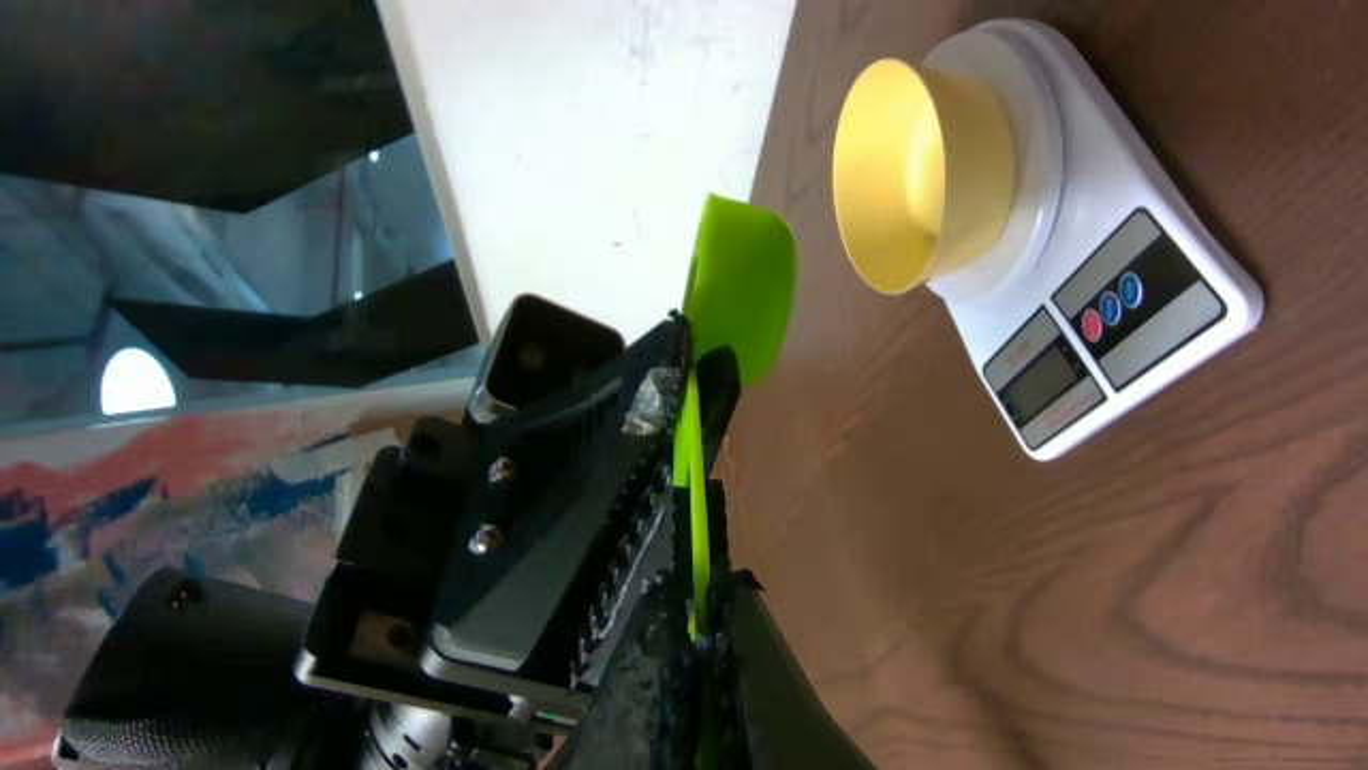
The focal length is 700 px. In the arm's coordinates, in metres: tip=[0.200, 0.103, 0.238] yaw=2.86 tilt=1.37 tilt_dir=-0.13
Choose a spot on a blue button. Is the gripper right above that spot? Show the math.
Blue button: at (1133, 289)
Where the gripper would land: right of the image
Gap right in the image ≈ -0.168 m
Gap up in the image ≈ -0.046 m
Image right, in the arm's axes = (cos(yaw), sin(yaw)) = (cos(2.86), sin(2.86)) = (-0.961, 0.278)
Image up, in the arm's axes = (-sin(yaw), cos(yaw)) = (-0.278, -0.961)
Move = gap right × image right + gap up × image up = -0.168 × (-0.961, 0.278) + (-0.046) × (-0.278, -0.961) = (0.174, -0.002) m
New position = tip + move = (0.200, 0.103) + (0.174, -0.002) = (0.374, 0.101) m
Length of the move = √(0.174² + (-0.002)²) = 0.174 m
Lined up (within 0.02 m)? 0.174 ≥ 0.02, so no
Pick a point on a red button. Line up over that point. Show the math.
Red button: at (1091, 313)
Where the gripper would land: right of the image
Gap right in the image ≈ -0.184 m
Gap up in the image ≈ -0.067 m
Image right, in the arm's axes = (cos(yaw), sin(yaw)) = (cos(2.86), sin(2.86)) = (-0.961, 0.278)
Image up, in the arm's axes = (-sin(yaw), cos(yaw)) = (-0.278, -0.961)
Move = gap right × image right + gap up × image up = -0.184 × (-0.961, 0.278) + (-0.067) × (-0.278, -0.961) = (0.195, 0.013) m
New position = tip + move = (0.200, 0.103) + (0.195, 0.013) = (0.395, 0.116) m
Length of the move = √(0.195² + 0.013²) = 0.195 m
Lined up to begin with (within 0.02 m)? 0.195 ≥ 0.02, so no
